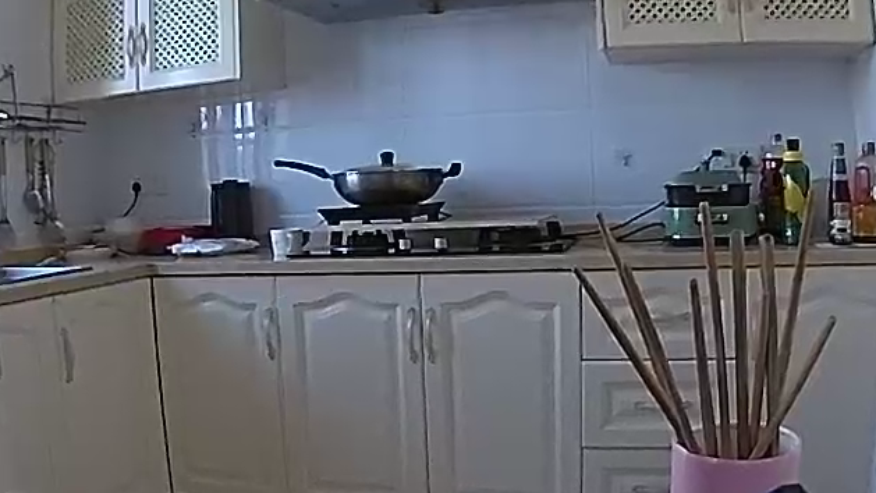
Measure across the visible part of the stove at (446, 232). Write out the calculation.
True size ≈ 66.6 cm
Endpoints: (326, 232), (568, 232)
Size in the image = 568 - 326 = 242 px
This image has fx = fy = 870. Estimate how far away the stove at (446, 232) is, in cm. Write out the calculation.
Distance from the camera = focal length · true size / size in the image = 870 · 66.6 / 242 = 239.4 cm
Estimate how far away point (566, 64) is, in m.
2.486
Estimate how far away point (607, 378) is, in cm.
202.6
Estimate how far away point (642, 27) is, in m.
2.173
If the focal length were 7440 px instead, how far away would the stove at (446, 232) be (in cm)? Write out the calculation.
Distance from the camera = focal length · true size / size in the image = 7440 · 66.6 / 242 = 2047.5 cm
